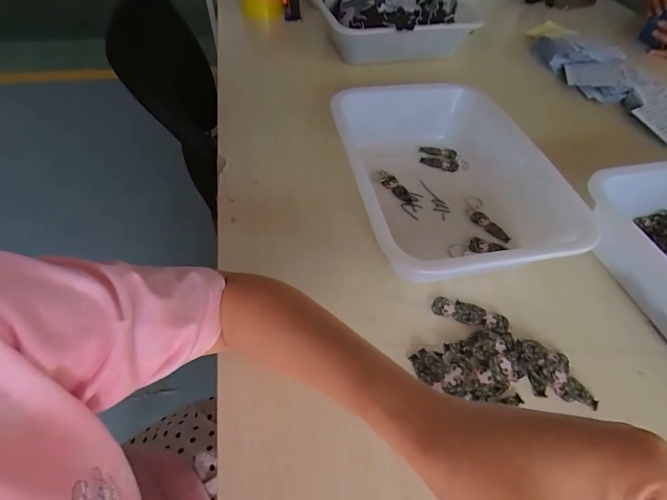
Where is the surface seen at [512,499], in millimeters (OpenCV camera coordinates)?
(61, 85, 117)

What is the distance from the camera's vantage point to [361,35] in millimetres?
699

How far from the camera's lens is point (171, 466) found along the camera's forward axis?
41.2cm

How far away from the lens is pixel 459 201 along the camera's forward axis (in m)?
0.496

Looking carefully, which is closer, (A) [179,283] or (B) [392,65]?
(A) [179,283]

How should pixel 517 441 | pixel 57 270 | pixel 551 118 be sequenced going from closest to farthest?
pixel 517 441 → pixel 57 270 → pixel 551 118

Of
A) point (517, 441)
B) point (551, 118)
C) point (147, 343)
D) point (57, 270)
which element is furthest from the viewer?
point (551, 118)

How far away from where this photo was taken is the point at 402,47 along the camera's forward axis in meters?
0.785

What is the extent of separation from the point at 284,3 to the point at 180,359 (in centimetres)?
91.1

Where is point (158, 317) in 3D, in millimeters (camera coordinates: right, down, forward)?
(-124, 48, 244)

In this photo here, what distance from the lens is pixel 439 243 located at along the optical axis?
452 mm

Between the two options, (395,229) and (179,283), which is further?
(395,229)

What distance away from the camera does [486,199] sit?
0.498m

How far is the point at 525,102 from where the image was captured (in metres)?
0.725

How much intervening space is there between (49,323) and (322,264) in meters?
0.363

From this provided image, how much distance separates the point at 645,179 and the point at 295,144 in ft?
3.130

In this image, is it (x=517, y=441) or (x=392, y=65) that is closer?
(x=517, y=441)

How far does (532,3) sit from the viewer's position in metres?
1.118

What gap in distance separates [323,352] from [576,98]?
0.821 m

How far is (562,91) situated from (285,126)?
76.7 centimetres

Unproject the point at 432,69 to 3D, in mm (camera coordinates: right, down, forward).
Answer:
(228, -417, 800)

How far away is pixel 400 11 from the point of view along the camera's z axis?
0.718m

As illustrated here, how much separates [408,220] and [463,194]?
98 mm
